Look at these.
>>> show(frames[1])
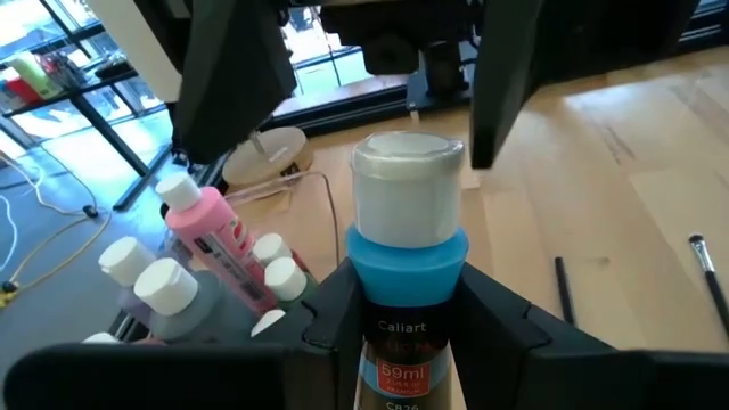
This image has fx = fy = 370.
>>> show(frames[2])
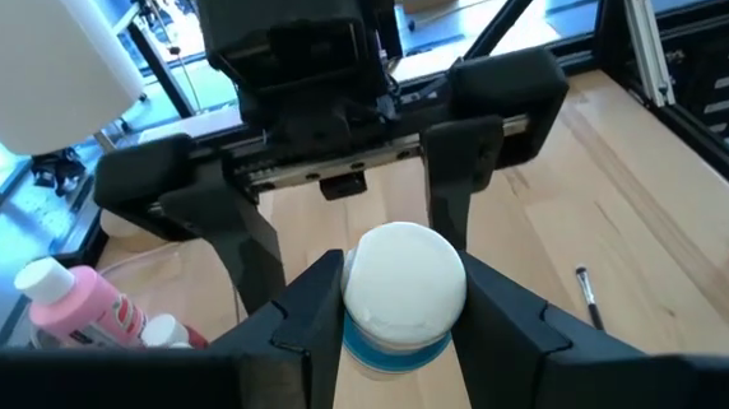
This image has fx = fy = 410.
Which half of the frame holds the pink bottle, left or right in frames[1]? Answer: left
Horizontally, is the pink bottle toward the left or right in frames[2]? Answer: left
